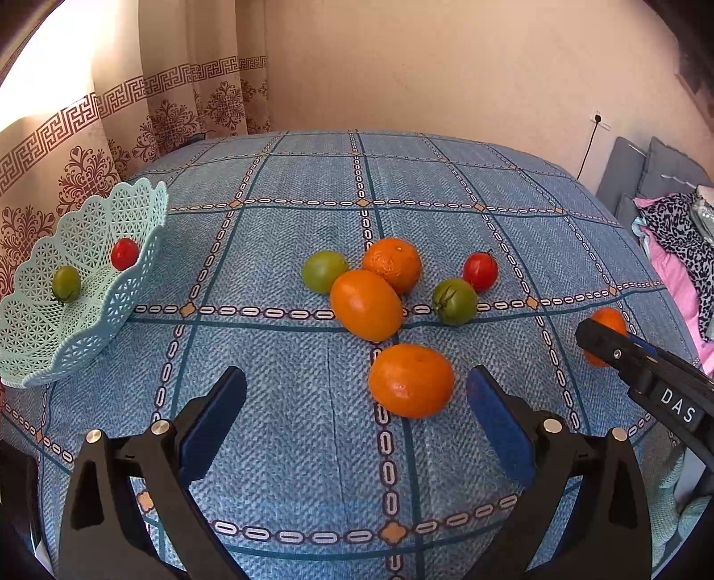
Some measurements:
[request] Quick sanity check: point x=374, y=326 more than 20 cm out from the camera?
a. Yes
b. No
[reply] b
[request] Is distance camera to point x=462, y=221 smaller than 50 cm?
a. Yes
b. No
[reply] a
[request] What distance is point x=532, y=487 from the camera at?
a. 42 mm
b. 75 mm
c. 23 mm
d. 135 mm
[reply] a
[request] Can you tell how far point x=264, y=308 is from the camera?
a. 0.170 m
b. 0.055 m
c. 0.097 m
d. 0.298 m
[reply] a
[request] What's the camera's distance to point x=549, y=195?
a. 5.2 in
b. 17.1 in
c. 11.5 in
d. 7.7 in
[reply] c
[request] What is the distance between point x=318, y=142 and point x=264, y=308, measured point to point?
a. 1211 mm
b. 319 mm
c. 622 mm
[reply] b
